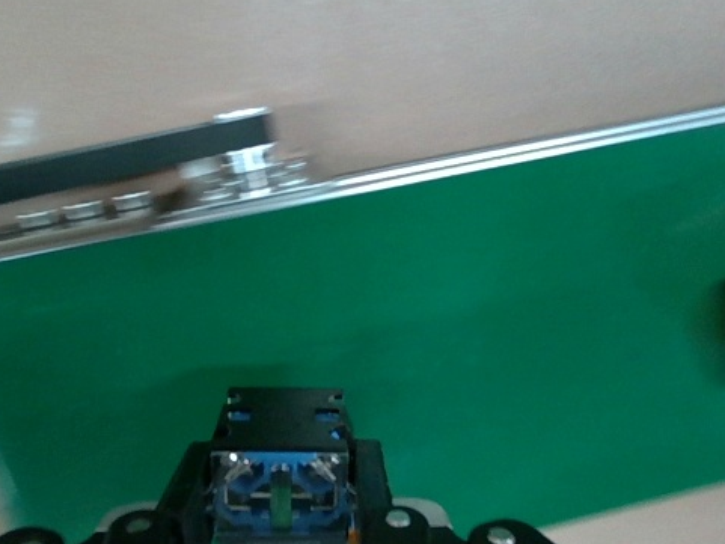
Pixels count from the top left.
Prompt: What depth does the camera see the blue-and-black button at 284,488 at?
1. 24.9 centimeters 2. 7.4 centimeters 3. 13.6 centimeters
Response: 3

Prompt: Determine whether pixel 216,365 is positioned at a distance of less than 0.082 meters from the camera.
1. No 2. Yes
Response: 1

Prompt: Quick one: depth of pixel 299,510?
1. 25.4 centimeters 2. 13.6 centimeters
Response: 2

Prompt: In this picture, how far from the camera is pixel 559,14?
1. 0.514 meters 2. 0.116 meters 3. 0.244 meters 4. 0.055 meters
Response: 3

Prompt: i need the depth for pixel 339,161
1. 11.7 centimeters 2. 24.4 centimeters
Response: 2

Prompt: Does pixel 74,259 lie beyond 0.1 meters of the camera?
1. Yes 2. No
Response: 1

